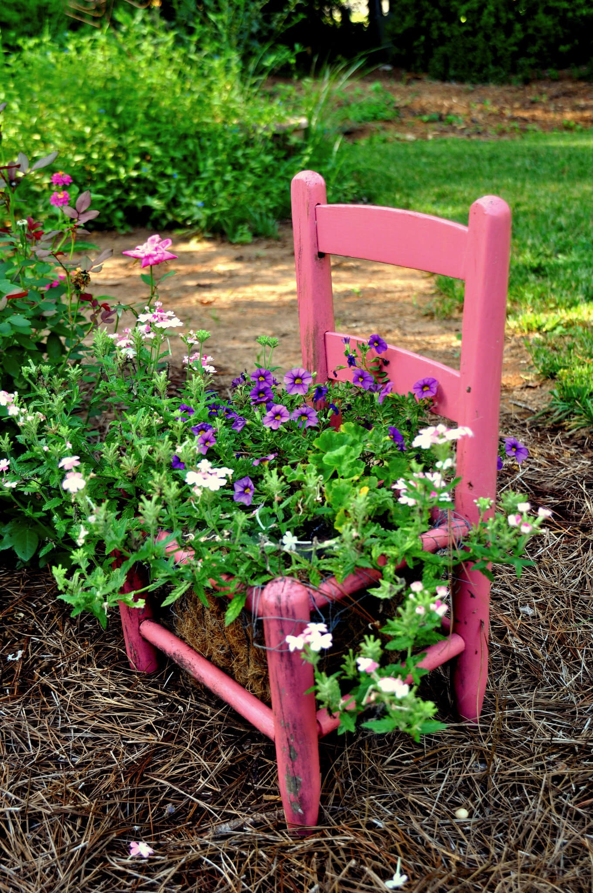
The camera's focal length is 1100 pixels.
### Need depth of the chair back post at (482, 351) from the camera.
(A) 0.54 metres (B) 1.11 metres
B

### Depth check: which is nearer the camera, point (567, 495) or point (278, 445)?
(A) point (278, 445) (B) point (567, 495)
A

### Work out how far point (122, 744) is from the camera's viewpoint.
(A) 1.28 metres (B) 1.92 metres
A

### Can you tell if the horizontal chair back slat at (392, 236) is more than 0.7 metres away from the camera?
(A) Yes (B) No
A

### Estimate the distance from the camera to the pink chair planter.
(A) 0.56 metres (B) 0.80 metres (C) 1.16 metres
C

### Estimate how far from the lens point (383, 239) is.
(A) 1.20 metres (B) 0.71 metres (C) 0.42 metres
A

